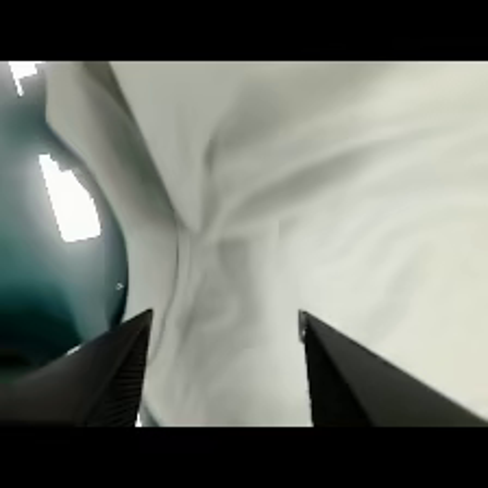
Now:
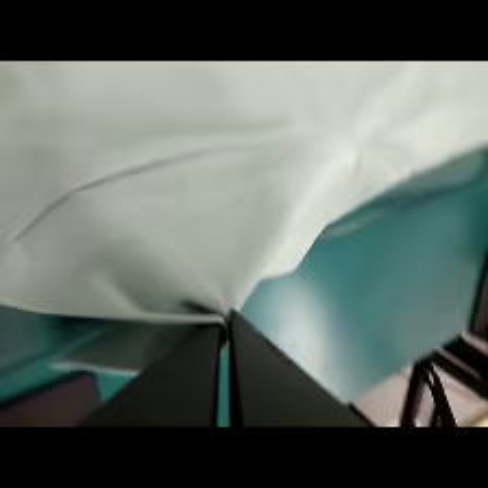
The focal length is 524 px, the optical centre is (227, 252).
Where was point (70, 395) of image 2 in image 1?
out of view
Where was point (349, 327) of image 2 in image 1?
out of view
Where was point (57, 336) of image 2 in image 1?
out of view
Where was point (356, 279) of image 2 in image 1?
out of view
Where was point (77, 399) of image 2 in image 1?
out of view
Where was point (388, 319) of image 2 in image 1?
out of view
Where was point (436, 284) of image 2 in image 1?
out of view
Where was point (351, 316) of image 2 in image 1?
out of view
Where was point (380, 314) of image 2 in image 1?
out of view
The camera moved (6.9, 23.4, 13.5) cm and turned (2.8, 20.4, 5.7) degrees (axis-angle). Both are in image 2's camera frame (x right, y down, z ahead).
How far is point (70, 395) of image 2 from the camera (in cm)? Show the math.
In image 1: out of view, so can't triangulate
Depth by eye ≈ 30.5 cm
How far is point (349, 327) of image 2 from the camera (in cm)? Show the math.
In image 1: out of view, so can't triangulate
Depth by eye ≈ 44.7 cm
